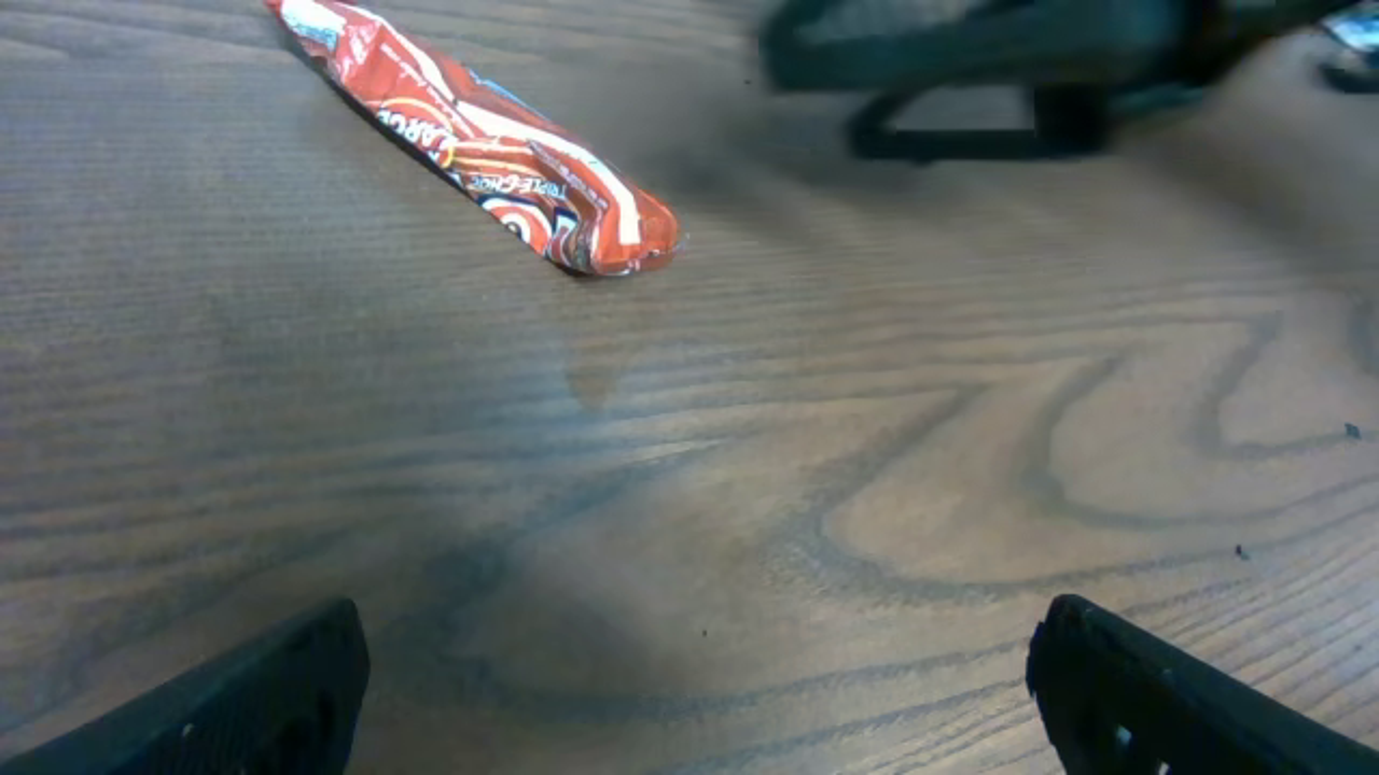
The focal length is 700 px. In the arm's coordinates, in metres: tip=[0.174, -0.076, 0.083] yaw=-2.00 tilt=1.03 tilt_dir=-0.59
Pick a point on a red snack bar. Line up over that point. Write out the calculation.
Red snack bar: pixel (591, 222)
Where the gripper would land: (584, 717)
Gap right in the image ≈ -0.015 m
Gap up in the image ≈ 0.137 m
Image right, in the arm's axes = (cos(yaw), sin(yaw)) = (cos(-2.00), sin(-2.00)) = (-0.416, -0.909)
Image up, in the arm's axes = (-sin(yaw), cos(yaw)) = (0.909, -0.416)
Move = gap right × image right + gap up × image up = -0.015 × (-0.416, -0.909) + 0.137 × (0.909, -0.416) = (0.131, -0.043) m
New position = tip + move = (0.174, -0.076) + (0.131, -0.043) = (0.305, -0.119) m
Length of the move = √(0.131² + (-0.043)²) = 0.138 m
Lined up before the move (within 0.02 m)? 0.138 ≥ 0.02, so no
